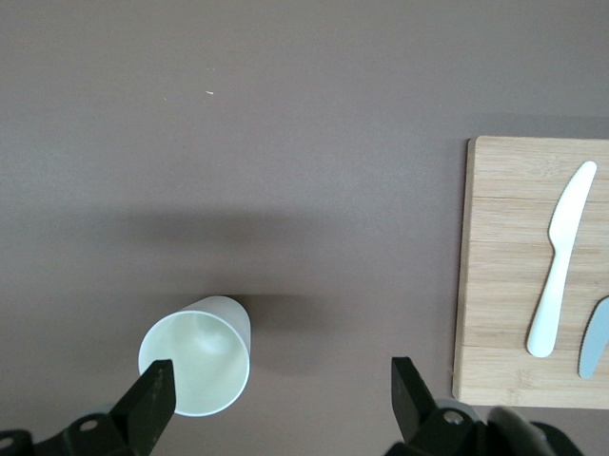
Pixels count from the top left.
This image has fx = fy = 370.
With scissors working up from the picture's bottom, which of the white knife at pixel (560, 256) or the grey knife at pixel (596, 341) do they reach first?
the grey knife

Relative to the grey knife at pixel (596, 341), does the gripper go toward or away from it when sliding slightly left in the camera's view?
away from

Suppose a hand presses on the camera-view left side of the white knife at pixel (560, 256) and shoves it sideways; will the white knife at pixel (560, 256) go toward the gripper or away from the gripper?
away from the gripper

If your eyes travel down the frame, which of the grey knife at pixel (596, 341) or the white knife at pixel (560, 256) is the final one they meet?
the grey knife

